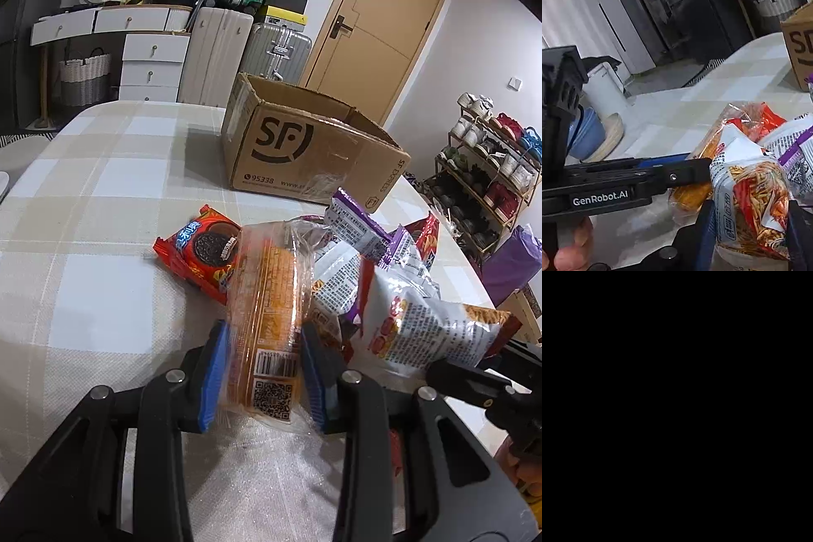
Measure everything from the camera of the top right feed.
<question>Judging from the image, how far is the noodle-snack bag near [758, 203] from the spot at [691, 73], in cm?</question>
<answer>245.6 cm or so.</answer>
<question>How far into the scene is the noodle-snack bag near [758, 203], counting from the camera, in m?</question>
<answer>Somewhere near 0.103 m.</answer>
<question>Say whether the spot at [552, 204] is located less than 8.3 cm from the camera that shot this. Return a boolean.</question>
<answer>false</answer>
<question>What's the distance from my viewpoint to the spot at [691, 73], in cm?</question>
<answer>The spot at [691, 73] sits about 246.1 cm away.</answer>
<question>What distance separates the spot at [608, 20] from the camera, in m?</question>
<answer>Looks like 3.242 m.</answer>
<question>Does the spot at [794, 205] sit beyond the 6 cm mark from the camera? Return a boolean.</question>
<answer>true</answer>
